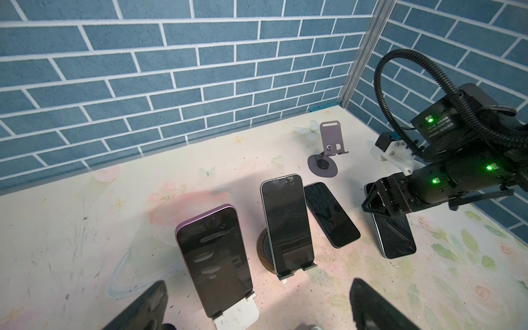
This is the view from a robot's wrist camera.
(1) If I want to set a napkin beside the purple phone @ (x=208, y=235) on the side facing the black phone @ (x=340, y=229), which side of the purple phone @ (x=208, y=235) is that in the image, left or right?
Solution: Right
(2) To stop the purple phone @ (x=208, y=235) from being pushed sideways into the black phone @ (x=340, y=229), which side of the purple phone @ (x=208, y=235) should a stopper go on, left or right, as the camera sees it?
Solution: Right
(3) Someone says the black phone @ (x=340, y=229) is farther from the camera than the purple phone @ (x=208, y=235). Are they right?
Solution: Yes
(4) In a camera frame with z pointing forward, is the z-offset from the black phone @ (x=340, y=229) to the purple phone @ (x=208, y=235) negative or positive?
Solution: Negative
